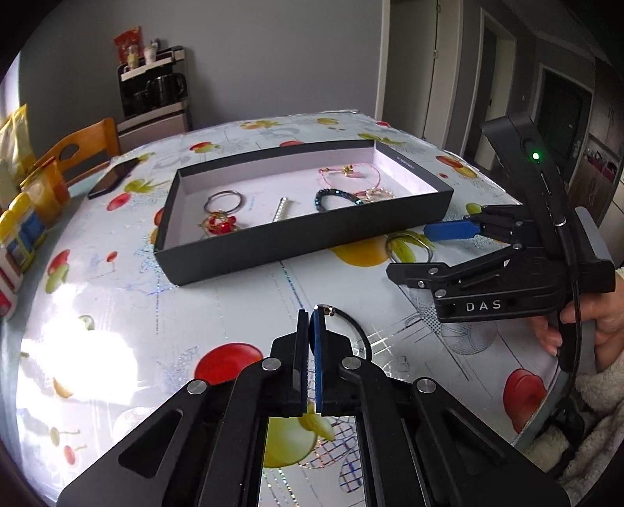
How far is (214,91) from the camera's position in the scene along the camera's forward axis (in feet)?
3.487

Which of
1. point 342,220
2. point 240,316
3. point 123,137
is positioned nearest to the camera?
point 240,316

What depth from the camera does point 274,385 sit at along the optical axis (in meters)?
0.072

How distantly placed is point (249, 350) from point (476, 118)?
11.201 ft

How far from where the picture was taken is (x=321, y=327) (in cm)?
10.2

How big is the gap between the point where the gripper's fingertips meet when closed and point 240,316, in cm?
6.2

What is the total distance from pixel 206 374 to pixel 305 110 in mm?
1610

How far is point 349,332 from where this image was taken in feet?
0.515

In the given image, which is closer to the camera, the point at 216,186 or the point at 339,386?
the point at 339,386

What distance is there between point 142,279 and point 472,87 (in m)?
2.828

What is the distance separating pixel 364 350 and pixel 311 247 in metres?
0.098

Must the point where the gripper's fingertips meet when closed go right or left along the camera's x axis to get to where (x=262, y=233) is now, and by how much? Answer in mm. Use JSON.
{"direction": "left", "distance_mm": 37}

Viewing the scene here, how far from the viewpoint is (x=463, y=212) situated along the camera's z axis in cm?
26.9

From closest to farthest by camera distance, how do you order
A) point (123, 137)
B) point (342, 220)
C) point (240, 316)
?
point (240, 316) → point (342, 220) → point (123, 137)

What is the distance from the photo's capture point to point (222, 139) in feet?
1.546

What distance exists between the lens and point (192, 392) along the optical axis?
0.062m

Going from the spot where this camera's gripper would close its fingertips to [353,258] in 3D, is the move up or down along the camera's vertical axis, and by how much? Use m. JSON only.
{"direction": "up", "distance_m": 0.035}

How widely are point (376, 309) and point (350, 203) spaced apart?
5.38 inches

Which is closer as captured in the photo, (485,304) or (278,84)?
(485,304)

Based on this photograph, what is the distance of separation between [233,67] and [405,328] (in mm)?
1513

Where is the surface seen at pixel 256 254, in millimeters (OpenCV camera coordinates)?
(-45, -3, 189)

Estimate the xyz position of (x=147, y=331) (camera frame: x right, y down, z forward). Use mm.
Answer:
(-129, 57, 149)

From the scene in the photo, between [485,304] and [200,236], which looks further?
[200,236]

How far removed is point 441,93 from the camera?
1658 millimetres

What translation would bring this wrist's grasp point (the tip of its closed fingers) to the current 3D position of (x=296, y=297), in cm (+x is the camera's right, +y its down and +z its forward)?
(-1.1, -0.5, 4.7)

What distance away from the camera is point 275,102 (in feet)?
4.099

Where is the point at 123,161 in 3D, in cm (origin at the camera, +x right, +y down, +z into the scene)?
(-48.5, -24.8, 43.6)
